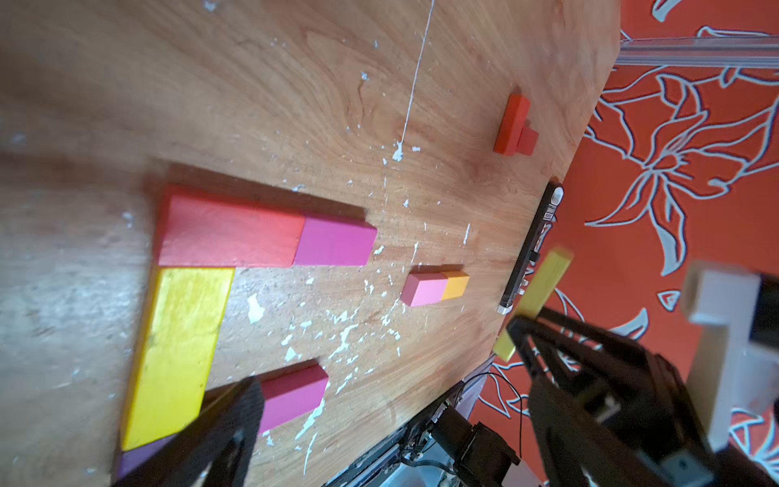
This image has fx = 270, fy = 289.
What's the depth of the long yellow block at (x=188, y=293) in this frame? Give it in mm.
123
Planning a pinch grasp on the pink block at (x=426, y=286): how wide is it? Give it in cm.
3.4
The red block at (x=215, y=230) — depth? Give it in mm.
121
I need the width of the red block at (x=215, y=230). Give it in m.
0.031
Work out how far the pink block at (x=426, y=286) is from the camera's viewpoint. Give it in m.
0.283
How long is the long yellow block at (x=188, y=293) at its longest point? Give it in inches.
3.4
